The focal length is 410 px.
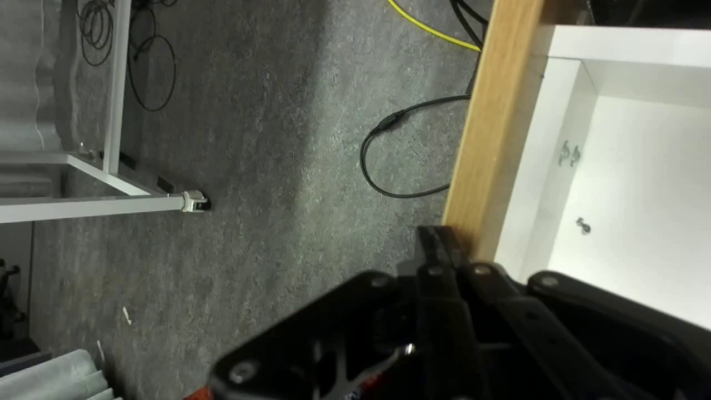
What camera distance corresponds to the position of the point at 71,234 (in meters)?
2.724

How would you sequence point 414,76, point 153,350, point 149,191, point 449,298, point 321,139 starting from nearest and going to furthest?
point 449,298, point 414,76, point 321,139, point 149,191, point 153,350

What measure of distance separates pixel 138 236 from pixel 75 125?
2.480 feet

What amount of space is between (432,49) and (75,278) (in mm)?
2782

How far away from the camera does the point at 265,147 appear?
5.076 ft

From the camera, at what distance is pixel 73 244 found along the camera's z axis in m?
2.718

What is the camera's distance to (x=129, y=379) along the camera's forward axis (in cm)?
231.6

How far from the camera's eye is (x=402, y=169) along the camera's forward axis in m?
1.196

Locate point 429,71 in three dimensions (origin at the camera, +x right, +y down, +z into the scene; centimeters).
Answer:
(20.1, -35.6, 112.3)

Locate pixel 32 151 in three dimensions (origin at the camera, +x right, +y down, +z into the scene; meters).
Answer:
(-1.787, -0.269, 2.245)

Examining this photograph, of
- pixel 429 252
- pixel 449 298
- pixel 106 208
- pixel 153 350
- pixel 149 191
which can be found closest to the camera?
pixel 449 298

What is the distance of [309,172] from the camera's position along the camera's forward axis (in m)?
1.422

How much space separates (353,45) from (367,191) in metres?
0.461

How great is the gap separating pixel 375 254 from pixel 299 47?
759mm

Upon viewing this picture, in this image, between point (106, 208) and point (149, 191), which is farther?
point (149, 191)

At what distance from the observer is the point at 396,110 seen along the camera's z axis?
3.918ft

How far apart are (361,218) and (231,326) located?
87.0cm

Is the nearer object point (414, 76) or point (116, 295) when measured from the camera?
point (414, 76)

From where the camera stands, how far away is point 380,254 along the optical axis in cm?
125.7

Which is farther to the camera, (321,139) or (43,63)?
(43,63)

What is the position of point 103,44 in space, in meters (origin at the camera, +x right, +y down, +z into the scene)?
(-1.279, -0.790, 2.054)

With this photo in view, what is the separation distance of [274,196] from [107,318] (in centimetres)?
166.4

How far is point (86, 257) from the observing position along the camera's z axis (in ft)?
8.495
